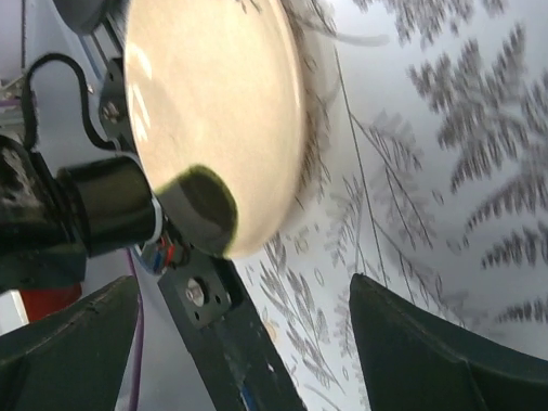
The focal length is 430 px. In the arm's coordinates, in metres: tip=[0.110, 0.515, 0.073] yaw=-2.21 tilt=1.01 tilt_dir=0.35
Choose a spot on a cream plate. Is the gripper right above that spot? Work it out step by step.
Cream plate: at (214, 75)
Going straight down, the gripper lands at: (342, 247)
Error right in the image: about -0.083 m
Error up in the image: about 0.065 m
Image right, in the arm's axes = (cos(yaw), sin(yaw)) = (cos(-2.21), sin(-2.21)) = (-0.597, -0.803)
Image up, in the arm's axes = (-sin(yaw), cos(yaw)) = (0.803, -0.597)
Move = error right * image right + error up * image up = -0.083 * (-0.597, -0.803) + 0.065 * (0.803, -0.597) = (0.102, 0.028) m
New position = tip + move = (0.110, 0.515) + (0.102, 0.028) = (0.212, 0.543) m
Length of the move = sqrt(0.102^2 + 0.028^2) = 0.106 m
Lined up (within 0.02 m)? 0.106 >= 0.02, so no
